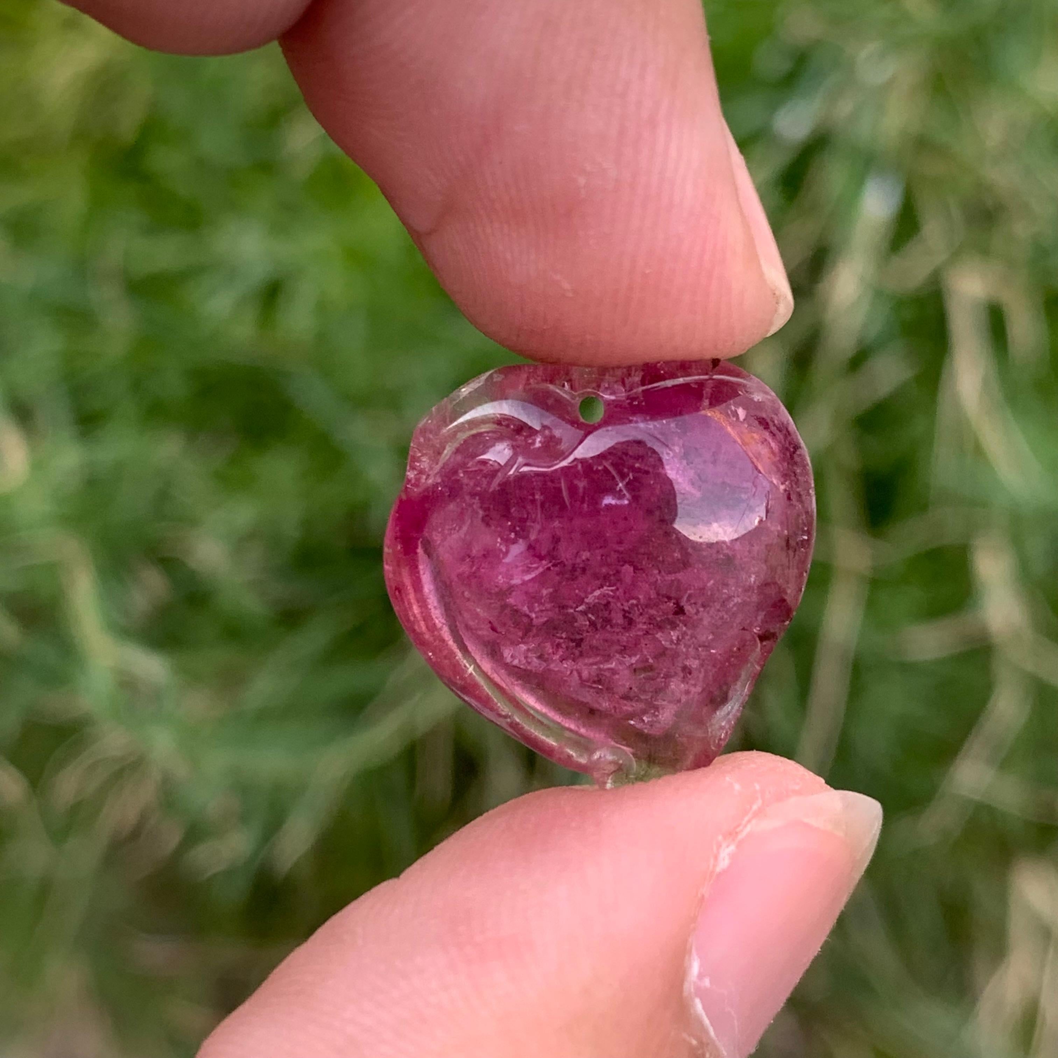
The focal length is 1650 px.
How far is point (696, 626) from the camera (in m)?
0.079
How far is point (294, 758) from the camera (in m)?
0.107
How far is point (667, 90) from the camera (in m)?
0.084
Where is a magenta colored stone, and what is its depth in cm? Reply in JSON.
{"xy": [604, 557], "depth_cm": 7.8}
